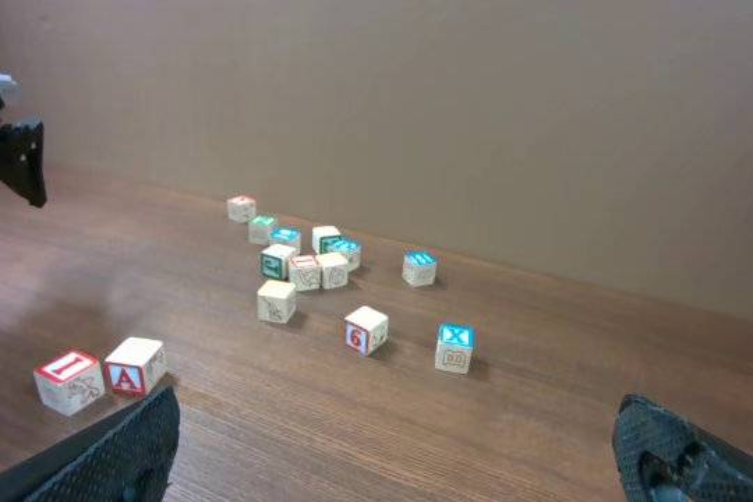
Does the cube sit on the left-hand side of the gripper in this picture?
Yes
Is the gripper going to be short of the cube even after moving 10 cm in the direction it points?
Yes
